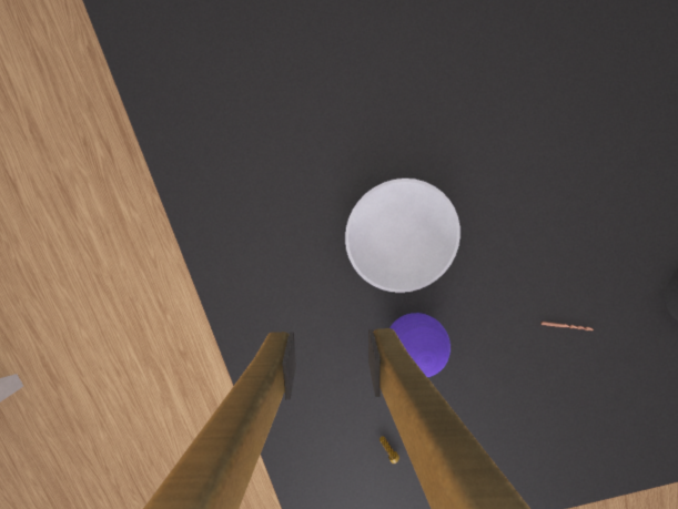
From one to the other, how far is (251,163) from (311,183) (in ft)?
0.213

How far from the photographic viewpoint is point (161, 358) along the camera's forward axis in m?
1.090

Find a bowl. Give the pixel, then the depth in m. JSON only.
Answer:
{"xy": [402, 235], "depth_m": 0.351}

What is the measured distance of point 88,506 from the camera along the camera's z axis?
1.210 metres

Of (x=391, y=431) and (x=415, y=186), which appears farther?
(x=391, y=431)

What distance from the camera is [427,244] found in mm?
352

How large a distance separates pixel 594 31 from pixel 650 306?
30.9cm

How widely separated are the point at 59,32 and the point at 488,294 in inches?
49.01

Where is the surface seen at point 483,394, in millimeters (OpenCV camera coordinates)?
(177, 172, 402)

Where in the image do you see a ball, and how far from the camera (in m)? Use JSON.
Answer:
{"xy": [424, 340], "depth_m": 0.316}

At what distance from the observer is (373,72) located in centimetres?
31.8

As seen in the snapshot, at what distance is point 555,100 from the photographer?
1.083 feet

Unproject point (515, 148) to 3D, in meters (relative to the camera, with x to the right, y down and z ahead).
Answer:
(0.183, -0.112, 0.339)

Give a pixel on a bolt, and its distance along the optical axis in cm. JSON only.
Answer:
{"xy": [391, 452], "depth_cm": 40.5}

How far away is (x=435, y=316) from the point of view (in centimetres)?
37.7

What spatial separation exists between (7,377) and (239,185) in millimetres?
1333

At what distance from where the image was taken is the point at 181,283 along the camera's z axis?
3.397 feet

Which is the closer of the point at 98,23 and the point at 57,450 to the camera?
the point at 98,23

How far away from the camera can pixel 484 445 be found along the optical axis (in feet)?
1.374
